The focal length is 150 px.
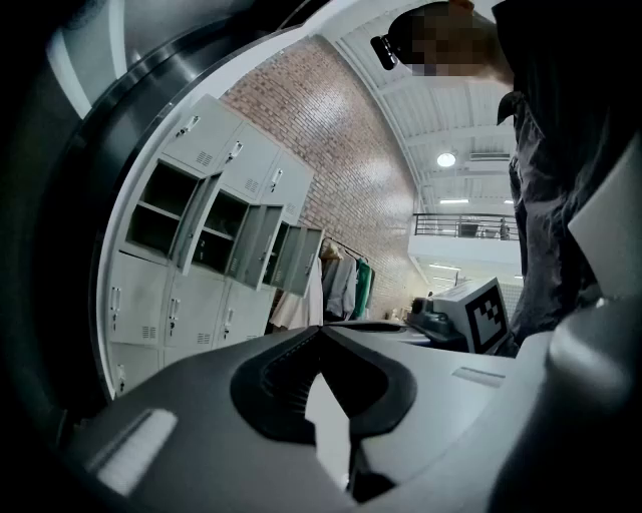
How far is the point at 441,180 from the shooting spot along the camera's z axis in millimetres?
4559

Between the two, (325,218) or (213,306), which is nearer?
(213,306)

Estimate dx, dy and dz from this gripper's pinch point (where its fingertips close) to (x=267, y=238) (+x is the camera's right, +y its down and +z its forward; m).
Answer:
(-0.261, -0.126, 0.573)

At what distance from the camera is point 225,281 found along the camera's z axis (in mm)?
737

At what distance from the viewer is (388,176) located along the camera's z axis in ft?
11.099

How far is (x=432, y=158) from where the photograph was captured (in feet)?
13.432

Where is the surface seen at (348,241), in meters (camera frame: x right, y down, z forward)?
(0.423, -0.197, 2.336)

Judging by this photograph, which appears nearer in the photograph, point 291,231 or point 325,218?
point 291,231

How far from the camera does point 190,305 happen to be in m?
0.599

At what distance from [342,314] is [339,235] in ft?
3.611

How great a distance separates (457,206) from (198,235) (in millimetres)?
7466

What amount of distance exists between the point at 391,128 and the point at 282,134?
14.015ft

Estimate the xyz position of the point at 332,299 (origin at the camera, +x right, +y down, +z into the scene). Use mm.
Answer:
(116, 474, 1565)

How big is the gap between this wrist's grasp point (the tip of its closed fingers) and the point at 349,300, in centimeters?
148.7

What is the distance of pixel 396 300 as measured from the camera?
4734mm

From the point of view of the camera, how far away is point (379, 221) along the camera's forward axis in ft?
10.189

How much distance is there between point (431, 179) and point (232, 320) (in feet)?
23.321

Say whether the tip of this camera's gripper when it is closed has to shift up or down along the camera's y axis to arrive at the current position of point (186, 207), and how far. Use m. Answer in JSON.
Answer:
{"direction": "up", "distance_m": 0.276}

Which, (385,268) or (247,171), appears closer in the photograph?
(247,171)

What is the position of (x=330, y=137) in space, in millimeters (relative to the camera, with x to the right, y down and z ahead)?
(127, -1657, 1829)

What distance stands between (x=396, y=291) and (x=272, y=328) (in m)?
4.350

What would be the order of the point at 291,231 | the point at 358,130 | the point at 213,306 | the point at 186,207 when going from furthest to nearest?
1. the point at 358,130
2. the point at 291,231
3. the point at 213,306
4. the point at 186,207

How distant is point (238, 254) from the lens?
741mm

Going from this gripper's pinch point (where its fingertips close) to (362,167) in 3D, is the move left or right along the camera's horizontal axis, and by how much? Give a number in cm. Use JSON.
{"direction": "right", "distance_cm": 73.4}

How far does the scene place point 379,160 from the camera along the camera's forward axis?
2.977 meters

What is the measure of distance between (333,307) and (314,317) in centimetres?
34.2

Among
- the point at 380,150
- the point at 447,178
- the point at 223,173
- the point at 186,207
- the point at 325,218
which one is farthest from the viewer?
the point at 447,178
